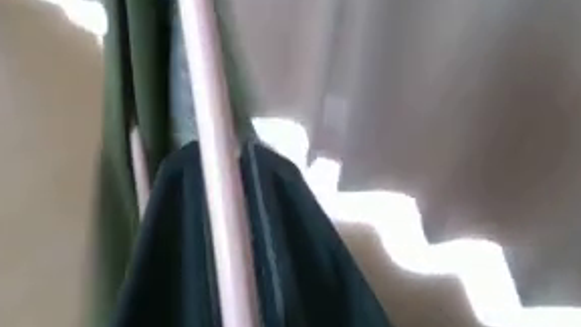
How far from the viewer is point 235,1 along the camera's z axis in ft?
3.361

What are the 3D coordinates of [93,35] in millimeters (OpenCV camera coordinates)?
(-445, -291, 1461)

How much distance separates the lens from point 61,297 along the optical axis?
1.117 m

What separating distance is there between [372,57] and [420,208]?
34.1cm

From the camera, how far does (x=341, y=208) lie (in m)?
1.274

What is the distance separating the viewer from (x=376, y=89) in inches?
40.04

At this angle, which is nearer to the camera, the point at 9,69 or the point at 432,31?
the point at 432,31

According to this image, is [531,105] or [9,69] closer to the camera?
[531,105]

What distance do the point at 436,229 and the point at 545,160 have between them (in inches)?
11.54

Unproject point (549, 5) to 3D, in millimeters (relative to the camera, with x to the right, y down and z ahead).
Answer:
(275, -169, 772)

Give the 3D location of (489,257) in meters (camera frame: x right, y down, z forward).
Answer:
(0.328, 0.160, 1.167)

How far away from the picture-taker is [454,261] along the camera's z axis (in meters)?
1.193

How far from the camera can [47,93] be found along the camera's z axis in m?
1.371

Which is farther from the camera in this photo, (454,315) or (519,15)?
(454,315)

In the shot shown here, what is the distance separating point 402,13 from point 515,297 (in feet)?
1.814

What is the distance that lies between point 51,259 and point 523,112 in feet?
2.662

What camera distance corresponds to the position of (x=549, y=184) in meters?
0.980

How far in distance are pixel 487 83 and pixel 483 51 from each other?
0.054 meters

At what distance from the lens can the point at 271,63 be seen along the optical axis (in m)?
1.098

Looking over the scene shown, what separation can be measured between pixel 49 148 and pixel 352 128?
0.612m

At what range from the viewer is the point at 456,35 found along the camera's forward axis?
0.865 metres
